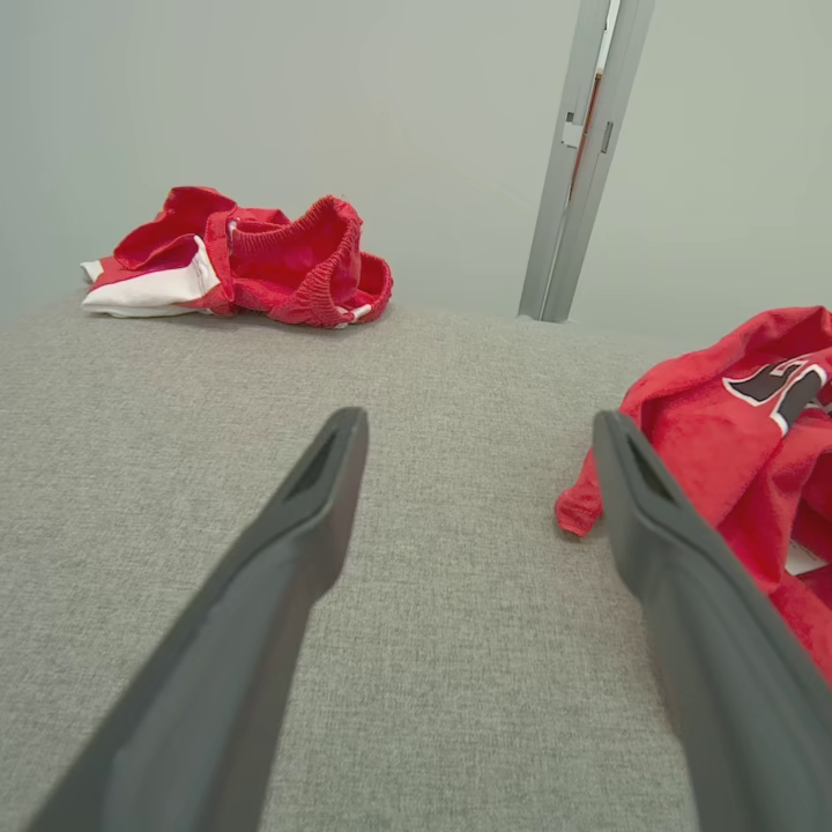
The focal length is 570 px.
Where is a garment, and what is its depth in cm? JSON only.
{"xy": [223, 258], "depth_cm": 36.2}
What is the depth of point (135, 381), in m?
0.31
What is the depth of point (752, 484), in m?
0.21
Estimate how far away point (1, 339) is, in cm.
35.3
